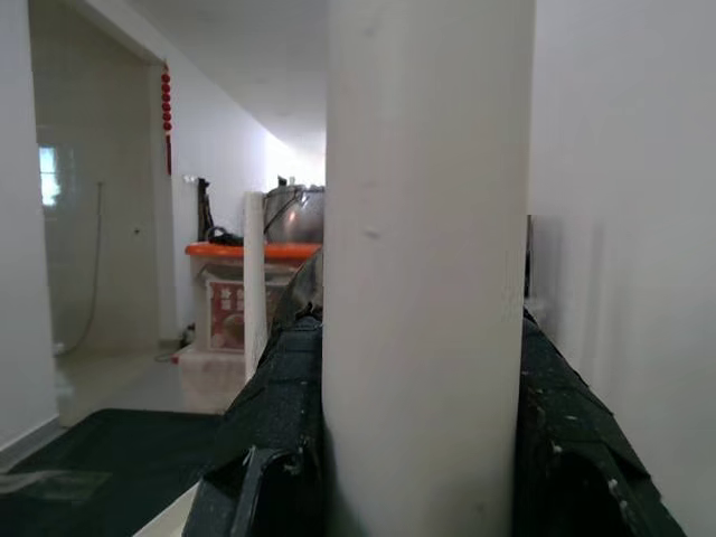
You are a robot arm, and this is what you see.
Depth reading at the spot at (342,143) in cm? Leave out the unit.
6.2
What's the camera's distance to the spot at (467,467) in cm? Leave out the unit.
6.0
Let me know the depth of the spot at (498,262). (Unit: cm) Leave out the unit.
5.9
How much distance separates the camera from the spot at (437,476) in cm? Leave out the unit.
6.0
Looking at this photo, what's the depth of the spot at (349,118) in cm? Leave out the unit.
6.1
